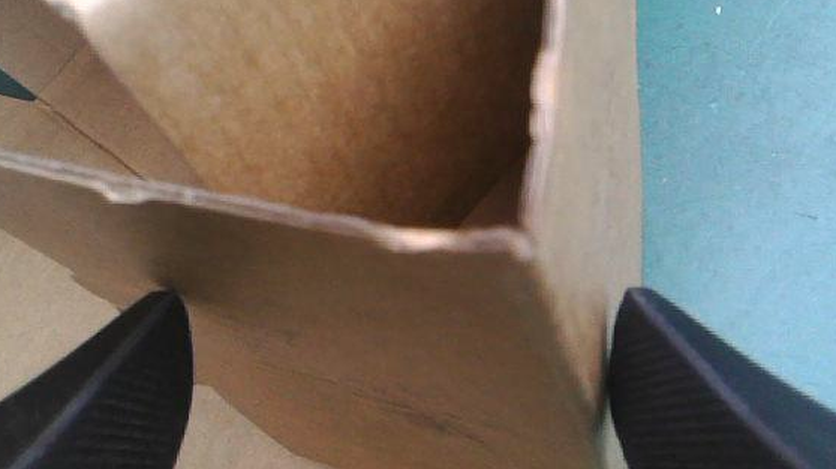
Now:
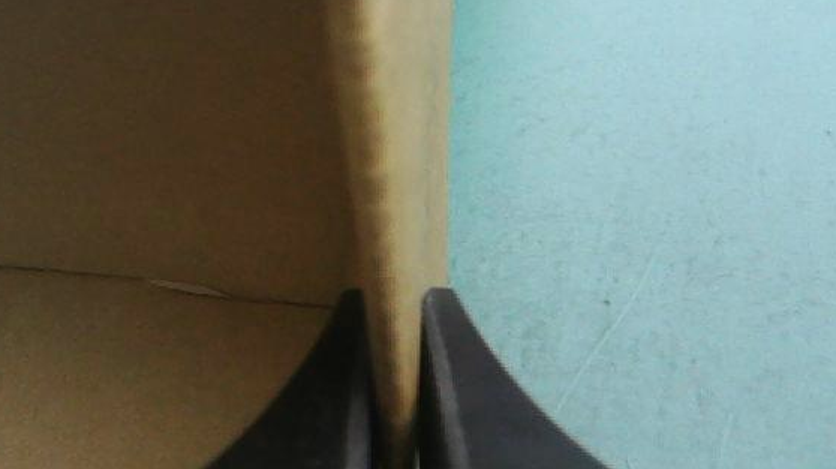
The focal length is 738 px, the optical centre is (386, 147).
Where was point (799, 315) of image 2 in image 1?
out of view
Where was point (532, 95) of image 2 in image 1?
out of view
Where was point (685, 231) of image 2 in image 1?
out of view
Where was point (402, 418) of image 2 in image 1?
on the gripper
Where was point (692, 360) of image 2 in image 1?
out of view
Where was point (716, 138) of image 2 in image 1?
out of view
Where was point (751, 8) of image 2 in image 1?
out of view
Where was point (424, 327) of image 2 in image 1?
on the gripper
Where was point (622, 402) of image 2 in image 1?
out of view
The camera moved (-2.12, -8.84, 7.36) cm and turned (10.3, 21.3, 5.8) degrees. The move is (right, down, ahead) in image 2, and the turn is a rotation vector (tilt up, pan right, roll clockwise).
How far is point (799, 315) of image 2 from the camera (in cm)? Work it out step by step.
Match in image 1: out of view, so can't triangulate
Estimated depth ≈ 24.8 cm
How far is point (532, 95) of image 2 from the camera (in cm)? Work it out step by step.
Match in image 1: out of view, so can't triangulate
Estimated depth ≈ 31.1 cm
